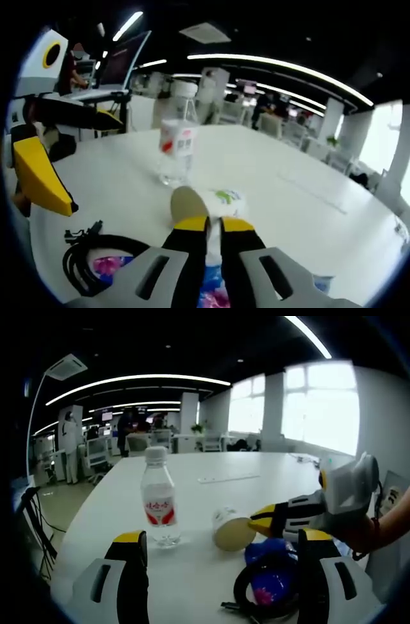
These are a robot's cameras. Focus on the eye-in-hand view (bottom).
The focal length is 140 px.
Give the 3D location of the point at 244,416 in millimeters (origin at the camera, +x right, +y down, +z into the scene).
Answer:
(746, -1676, 3684)

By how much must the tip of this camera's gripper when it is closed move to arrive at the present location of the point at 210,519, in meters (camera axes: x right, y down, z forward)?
(-0.017, 0.059, 0.188)

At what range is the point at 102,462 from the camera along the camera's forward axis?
74.57 inches

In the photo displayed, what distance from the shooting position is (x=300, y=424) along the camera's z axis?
7.234 feet

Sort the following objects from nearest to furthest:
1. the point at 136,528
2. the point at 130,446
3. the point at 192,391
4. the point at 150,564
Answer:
the point at 150,564 → the point at 136,528 → the point at 130,446 → the point at 192,391

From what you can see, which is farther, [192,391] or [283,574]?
[192,391]

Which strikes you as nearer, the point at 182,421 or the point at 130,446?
the point at 130,446

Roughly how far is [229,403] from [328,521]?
4825 millimetres

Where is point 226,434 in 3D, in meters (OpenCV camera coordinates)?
(0.211, -1.092, 3.658)

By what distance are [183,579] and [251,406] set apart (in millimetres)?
3928

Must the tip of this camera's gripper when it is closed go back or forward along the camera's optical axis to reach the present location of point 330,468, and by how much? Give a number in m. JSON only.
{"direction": "back", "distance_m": 0.018}

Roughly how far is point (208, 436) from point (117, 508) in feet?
10.574

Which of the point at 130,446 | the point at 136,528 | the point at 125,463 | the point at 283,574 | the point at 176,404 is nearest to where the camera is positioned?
the point at 283,574

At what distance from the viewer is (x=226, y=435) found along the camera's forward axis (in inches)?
139.23

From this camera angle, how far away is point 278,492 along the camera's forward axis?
47.0 cm

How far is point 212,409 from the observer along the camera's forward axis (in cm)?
521.9

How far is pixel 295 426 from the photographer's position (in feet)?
7.547

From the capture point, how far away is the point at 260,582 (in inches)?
5.87

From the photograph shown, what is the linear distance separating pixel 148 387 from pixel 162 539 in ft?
17.709

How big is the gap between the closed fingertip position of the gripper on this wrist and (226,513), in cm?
9.2

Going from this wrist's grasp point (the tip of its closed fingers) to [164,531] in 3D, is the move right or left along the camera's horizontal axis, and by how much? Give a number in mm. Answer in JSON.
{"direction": "left", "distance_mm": 86}

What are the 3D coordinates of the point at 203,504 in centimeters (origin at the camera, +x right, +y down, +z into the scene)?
(-4.3, 8.5, 37.6)

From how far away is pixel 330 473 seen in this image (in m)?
0.105

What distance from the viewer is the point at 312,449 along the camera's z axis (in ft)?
6.718

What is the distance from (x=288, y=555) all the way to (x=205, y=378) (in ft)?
14.194

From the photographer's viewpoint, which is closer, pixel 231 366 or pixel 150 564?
pixel 150 564

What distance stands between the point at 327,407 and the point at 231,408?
10.303ft
